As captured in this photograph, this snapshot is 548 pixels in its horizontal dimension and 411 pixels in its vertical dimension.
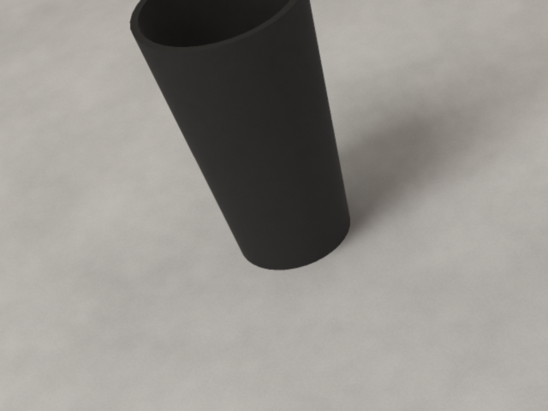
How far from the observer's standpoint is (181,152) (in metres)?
0.665

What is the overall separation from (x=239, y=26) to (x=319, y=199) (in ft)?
0.244

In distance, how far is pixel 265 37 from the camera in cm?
51.0

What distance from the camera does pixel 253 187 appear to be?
1.807 feet

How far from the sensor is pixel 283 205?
0.557 m

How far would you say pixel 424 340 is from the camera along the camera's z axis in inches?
20.82

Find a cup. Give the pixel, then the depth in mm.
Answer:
(253, 119), 528 mm

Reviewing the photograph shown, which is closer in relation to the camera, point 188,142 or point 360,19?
point 188,142

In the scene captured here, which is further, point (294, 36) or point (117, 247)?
point (117, 247)

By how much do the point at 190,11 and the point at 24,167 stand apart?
16.4 cm

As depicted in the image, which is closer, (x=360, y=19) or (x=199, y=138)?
(x=199, y=138)

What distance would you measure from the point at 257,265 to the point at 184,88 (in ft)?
0.310

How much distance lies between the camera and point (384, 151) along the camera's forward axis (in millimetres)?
624

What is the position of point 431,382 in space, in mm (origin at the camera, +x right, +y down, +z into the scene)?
(55, 61, 511)

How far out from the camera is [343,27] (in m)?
0.712

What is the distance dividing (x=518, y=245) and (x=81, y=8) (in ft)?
1.107

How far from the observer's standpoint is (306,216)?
0.564 m

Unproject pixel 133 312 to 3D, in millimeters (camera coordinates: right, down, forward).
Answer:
(-56, 42, 585)
